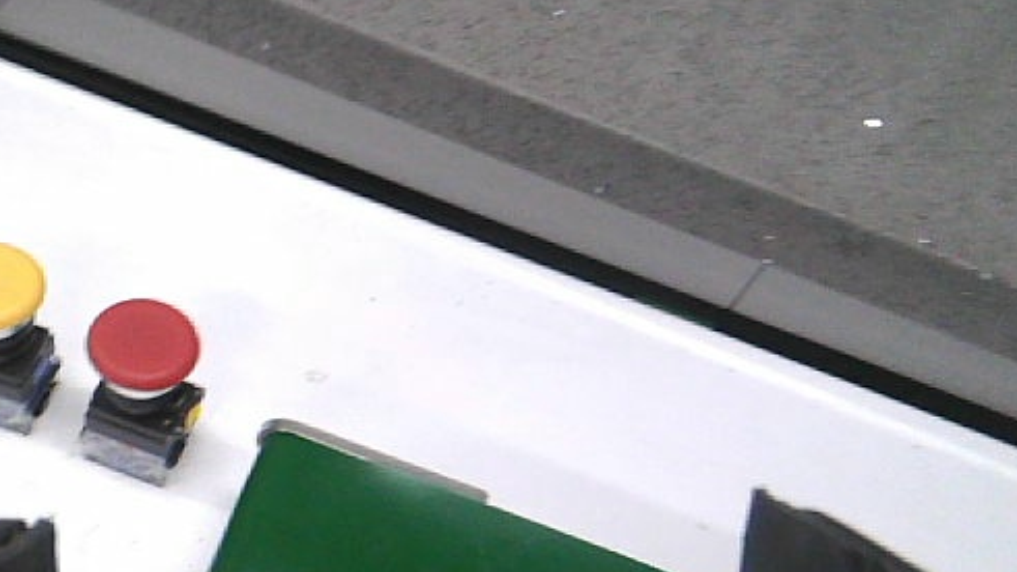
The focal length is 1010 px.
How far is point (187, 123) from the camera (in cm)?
52.3
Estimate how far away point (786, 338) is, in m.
0.520
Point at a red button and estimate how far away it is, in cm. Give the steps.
Location: (141, 340)
Edges: (88, 345), (197, 345)
Span in the image = 197 - 88 = 109 px
Real span ≈ 3.6 cm
Distance = focal length * real span / span in the image = 1010 * 3.6 / 109 = 33.4 cm
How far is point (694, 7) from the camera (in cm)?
51.6
